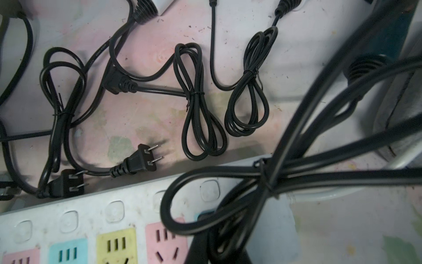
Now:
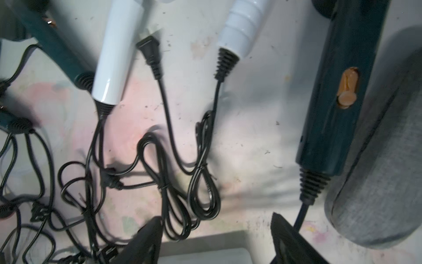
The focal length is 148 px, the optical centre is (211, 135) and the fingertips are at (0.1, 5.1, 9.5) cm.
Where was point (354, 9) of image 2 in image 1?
out of view
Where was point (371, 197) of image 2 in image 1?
out of view
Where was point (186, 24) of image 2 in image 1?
out of view
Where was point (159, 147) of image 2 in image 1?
[200, 57]
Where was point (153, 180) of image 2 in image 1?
[182, 89]
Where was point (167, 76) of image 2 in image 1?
[221, 7]
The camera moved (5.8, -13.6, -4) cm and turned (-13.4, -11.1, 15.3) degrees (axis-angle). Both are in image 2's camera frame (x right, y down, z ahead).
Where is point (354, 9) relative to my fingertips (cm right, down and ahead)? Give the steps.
In image 1: out of view, so can't triangulate
Depth by eye ≈ 10.3 cm
Right of the camera ≈ 9.9 cm
Down from the camera ≈ -8.2 cm
From the fingertips = (right, down, depth) - fingertips = (9.9, -8.2, 10.3) - (0.1, 5.1, 9.5) = (9.8, -13.3, 0.8) cm
Between the fingers? no
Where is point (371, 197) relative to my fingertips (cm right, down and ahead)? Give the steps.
In image 1: out of view, so can't triangulate
Depth by eye ≈ 11.3 cm
Right of the camera ≈ 12.2 cm
Down from the camera ≈ 4.4 cm
From the fingertips = (right, down, depth) - fingertips = (12.2, 4.4, 11.3) - (0.1, 5.1, 9.5) = (12.1, -0.7, 1.8) cm
Between the fingers? no
